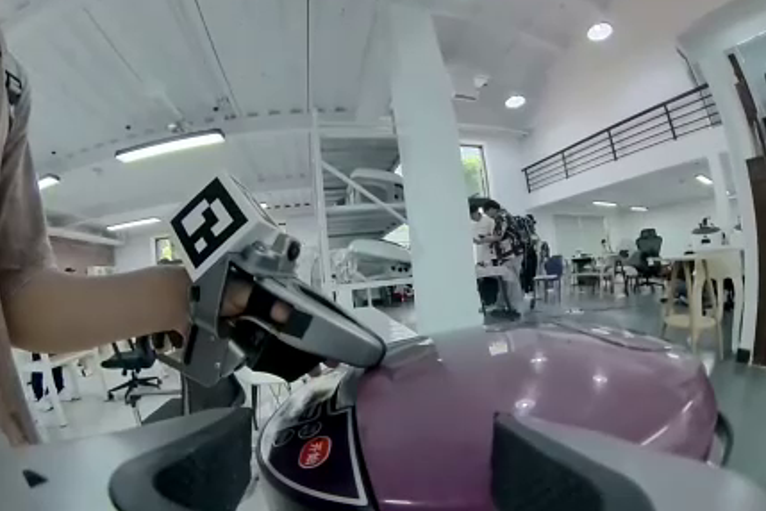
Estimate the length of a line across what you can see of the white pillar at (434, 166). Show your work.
Actual span ≈ 29.6 cm
Edge pixels: (403, 170), (462, 163)
Span in pixels = √((462 - 403)² + (170 - 163)²) = 59 px
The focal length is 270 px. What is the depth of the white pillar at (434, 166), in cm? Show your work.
Distance = focal length × actual span / span in pixels = 270 × 29.6 / 59 = 135.5 cm
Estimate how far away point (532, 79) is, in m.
5.554
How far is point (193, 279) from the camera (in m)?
0.162
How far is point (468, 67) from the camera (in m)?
5.162
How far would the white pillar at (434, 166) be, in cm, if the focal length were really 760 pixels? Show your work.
Distance = focal length × actual span / span in pixels = 760 × 29.6 / 59 = 381.3 cm
